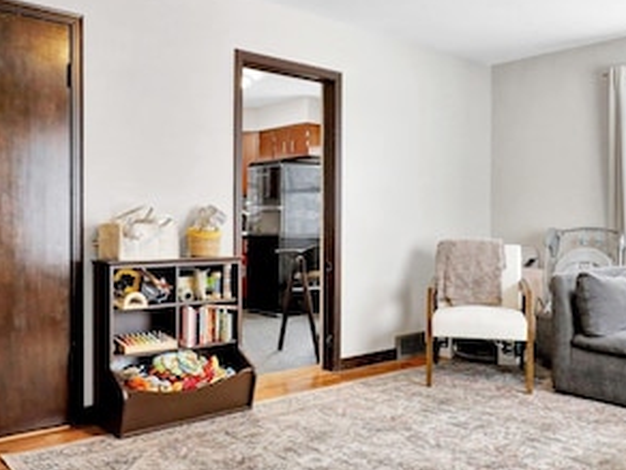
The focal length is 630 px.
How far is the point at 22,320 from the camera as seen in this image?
3.17 metres

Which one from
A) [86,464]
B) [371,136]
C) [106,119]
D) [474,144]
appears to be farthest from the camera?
[474,144]

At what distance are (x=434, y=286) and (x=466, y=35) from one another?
2076 mm

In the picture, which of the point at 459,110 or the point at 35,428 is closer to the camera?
the point at 35,428

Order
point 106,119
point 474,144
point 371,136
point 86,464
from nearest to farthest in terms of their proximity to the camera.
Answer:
point 86,464 < point 106,119 < point 371,136 < point 474,144

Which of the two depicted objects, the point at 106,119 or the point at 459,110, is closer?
the point at 106,119

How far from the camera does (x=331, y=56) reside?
4639 millimetres

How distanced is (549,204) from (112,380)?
13.2 ft

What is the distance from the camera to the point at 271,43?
4270mm

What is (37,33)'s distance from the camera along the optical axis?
321 cm

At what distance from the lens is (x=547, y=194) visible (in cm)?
557

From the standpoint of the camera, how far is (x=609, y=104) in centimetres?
509

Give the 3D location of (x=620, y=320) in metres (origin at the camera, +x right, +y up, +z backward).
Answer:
(1.94, -0.54, -4.01)

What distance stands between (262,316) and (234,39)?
13.3 ft

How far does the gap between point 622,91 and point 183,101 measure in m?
3.47

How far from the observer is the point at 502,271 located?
4.57m

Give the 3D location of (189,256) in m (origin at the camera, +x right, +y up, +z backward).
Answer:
(-0.74, -0.12, -3.75)

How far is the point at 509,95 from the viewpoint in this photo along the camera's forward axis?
5.86 m

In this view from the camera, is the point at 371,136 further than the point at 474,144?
No

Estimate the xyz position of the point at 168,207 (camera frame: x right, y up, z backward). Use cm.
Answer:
(-87, 17, -373)

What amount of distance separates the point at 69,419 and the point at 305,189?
4581 millimetres

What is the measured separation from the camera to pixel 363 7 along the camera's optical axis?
14.4ft

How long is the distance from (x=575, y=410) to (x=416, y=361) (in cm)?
154
